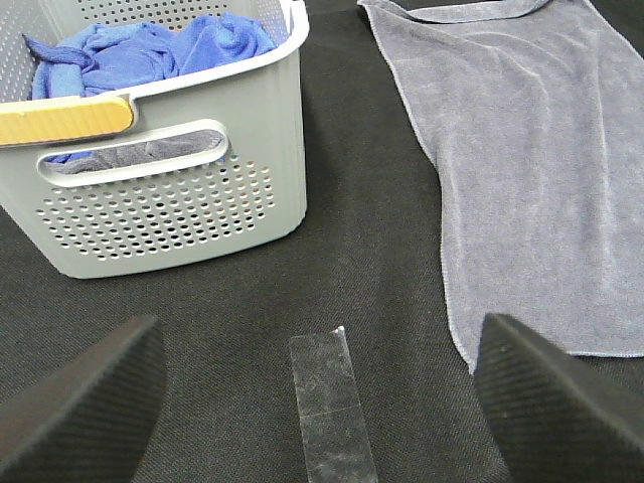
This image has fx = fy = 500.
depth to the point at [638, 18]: 65.3cm.
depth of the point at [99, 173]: 33.3cm.
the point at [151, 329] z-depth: 11.0cm.
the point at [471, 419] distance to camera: 34.1cm.
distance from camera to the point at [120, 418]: 9.6cm.
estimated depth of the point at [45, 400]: 7.9cm.
